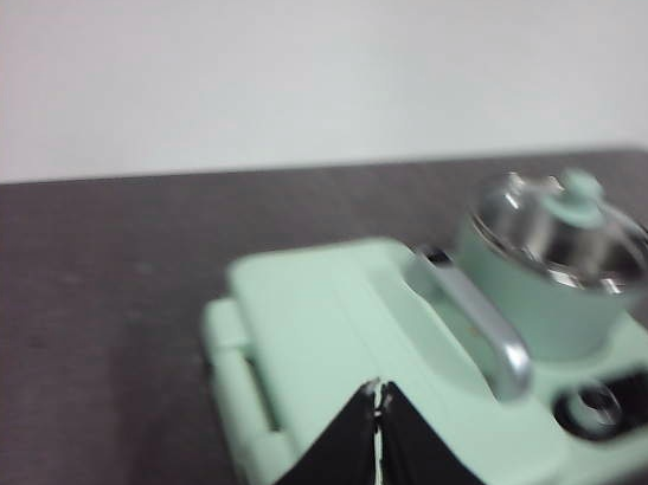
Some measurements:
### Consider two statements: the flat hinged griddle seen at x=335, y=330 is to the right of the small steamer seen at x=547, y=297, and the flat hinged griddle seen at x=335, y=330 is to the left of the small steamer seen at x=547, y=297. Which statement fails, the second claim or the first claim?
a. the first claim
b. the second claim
a

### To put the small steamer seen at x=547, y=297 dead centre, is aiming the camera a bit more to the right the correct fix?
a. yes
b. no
a

